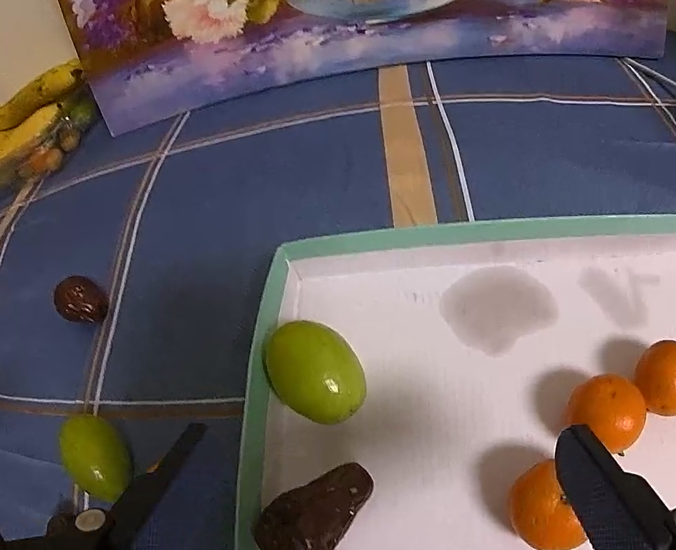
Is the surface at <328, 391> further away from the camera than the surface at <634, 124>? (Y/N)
N.
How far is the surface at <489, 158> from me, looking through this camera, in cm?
26.7 centimetres.
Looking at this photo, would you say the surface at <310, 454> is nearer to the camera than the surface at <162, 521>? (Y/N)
N.
